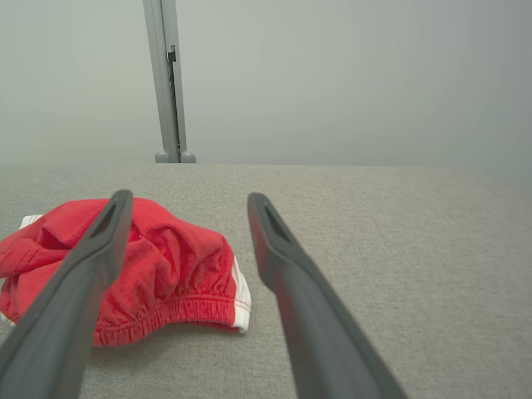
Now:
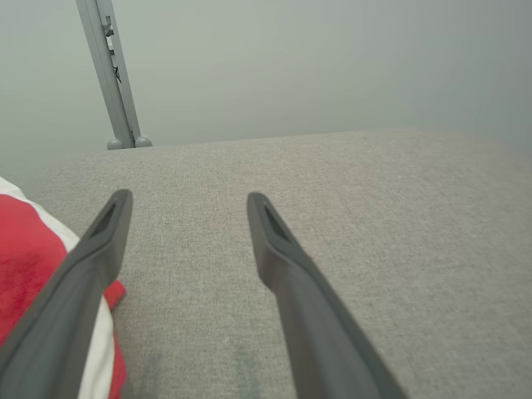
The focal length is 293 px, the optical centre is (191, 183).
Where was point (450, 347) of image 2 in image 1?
[456, 344]
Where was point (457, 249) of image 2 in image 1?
[470, 274]
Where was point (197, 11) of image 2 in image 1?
[252, 46]
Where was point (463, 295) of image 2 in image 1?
[470, 308]
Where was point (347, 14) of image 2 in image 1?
[389, 59]
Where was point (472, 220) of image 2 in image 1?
[485, 253]
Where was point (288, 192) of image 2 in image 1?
[331, 215]
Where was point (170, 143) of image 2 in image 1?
[212, 159]
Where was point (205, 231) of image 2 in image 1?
hidden
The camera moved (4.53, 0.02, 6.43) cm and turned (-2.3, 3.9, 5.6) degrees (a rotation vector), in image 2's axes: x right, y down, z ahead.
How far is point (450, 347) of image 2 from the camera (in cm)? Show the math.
In image 1: (456, 344)
Lens distortion: too large to triangulate
Depth ≈ 14.7 cm
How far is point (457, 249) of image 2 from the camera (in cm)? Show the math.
In image 1: (470, 274)
Lens distortion: too large to triangulate
Depth ≈ 19.5 cm
